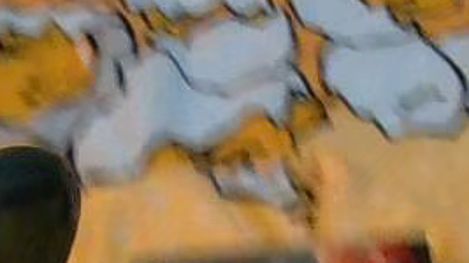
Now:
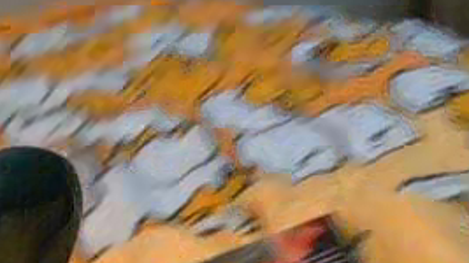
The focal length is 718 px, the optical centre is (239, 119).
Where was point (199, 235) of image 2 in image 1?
[228, 198]
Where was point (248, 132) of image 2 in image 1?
[346, 42]
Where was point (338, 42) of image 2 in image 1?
out of view
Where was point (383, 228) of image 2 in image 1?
out of view
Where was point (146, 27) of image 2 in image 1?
out of view
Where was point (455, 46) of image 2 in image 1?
out of view
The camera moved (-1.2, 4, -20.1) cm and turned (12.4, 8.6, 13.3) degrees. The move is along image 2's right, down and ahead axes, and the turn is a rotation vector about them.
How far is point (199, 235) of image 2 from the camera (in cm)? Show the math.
Same point in image 1: (228, 198)
Lens distortion: small
Without the rotation = (228, 198) rotated by (-12.4, -8.6, -13.3) degrees = (155, 376)
Shift in y = 376 - 235 = 141 px
Pixels from centre = 376 - 119 = 257 px
Depth = (focal length * move down - pixels from centre * move ahead) / shift = (718 * 4 - 257 * (-20.1)) / 141 = (2872 - (-5165.7)) / 141 = 8037.7 / 141 = 57.0 cm
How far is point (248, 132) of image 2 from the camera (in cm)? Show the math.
Same point in image 1: (346, 42)
Lens distortion: small
Without the rotation = (346, 42) rotated by (-12.4, -8.6, -13.3) degrees = (236, 187)
Shift in y = 187 - 132 = 55 px
Pixels from centre = 187 - 119 = 68 px
Depth = (focal length * move down - pixels from centre * move ahead) / shift = (718 * 4 - 68 * (-20.1)) / 55 = (2872 - (-1366.8)) / 55 = 4238.8 / 55 = 77.1 cm
